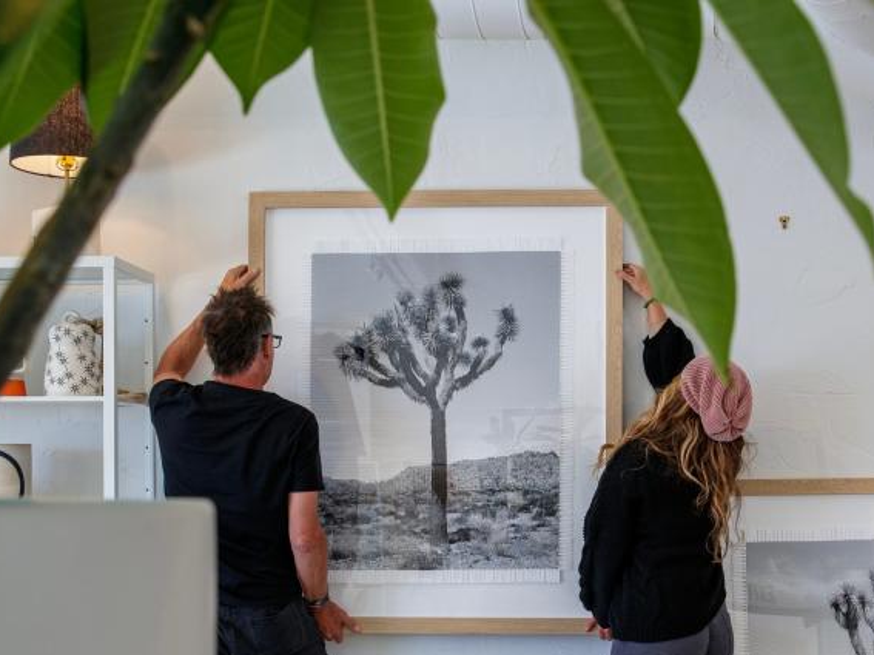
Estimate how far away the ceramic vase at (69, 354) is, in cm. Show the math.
Opposite edges: (73, 312), (73, 396)
Real span: about 23.2 cm
Span in the image = 396 - 312 = 84 px
Focal length: about 1220 px
Depth = focal length * real span / span in the image = 1220 * 23.2 / 84 = 337.0 cm
